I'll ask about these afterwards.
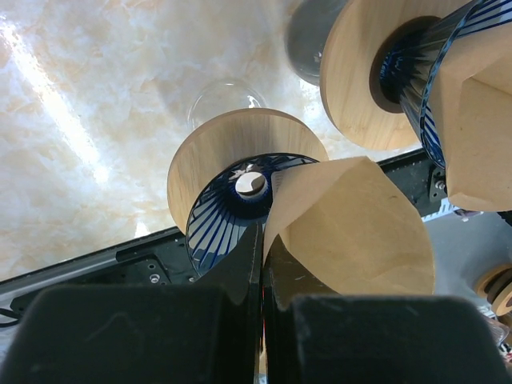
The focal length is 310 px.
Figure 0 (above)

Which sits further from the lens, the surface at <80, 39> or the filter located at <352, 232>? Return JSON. {"result": "surface at <80, 39>"}
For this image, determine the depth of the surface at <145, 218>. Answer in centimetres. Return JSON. {"result_cm": 39.2}
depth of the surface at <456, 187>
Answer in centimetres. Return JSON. {"result_cm": 15.3}
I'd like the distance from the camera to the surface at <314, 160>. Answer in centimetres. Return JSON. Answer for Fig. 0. {"result_cm": 21.9}
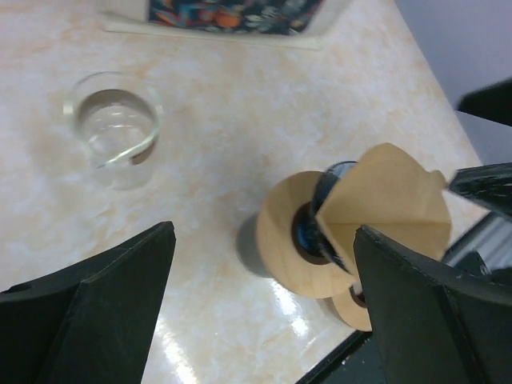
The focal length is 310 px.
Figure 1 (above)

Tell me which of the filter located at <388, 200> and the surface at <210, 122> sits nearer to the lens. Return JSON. {"result": "filter located at <388, 200>"}
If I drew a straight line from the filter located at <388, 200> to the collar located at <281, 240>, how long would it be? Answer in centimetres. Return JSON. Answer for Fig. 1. {"result_cm": 9.8}
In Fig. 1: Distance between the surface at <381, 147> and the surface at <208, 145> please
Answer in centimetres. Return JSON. {"result_cm": 26.1}
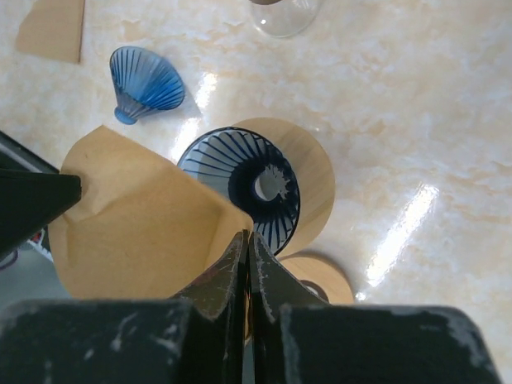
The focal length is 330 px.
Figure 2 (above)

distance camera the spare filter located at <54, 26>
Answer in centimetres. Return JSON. {"result_cm": 47.9}
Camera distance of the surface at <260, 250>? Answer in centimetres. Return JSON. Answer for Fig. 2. {"result_cm": 11.5}
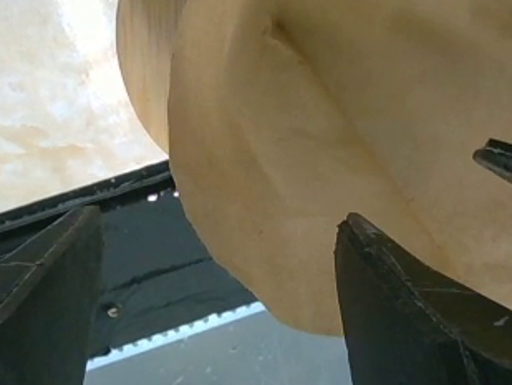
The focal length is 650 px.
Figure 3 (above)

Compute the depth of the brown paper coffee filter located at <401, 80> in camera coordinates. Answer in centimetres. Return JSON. {"result_cm": 17.8}
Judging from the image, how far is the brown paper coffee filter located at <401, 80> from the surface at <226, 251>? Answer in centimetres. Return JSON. {"result_cm": 6.8}
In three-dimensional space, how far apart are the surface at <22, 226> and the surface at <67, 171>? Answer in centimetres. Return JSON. {"result_cm": 4.7}
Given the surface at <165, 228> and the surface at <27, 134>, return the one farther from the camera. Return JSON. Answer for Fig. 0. {"result": "surface at <165, 228>"}
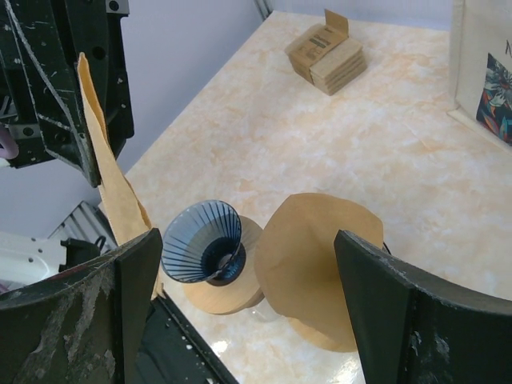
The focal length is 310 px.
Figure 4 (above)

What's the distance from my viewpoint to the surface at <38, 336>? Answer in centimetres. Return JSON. {"result_cm": 6.2}
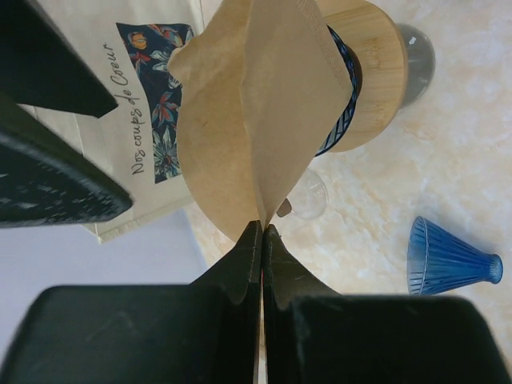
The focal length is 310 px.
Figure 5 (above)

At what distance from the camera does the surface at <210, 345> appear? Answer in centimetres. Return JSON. {"result_cm": 3.3}
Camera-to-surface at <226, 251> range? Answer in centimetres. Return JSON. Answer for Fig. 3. {"result_cm": 15.5}
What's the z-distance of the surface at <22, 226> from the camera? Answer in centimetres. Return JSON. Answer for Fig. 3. {"result_cm": 39.4}
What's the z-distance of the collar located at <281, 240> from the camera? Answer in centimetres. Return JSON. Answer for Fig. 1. {"result_cm": 28.2}
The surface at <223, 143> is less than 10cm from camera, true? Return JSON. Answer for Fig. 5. {"result": false}
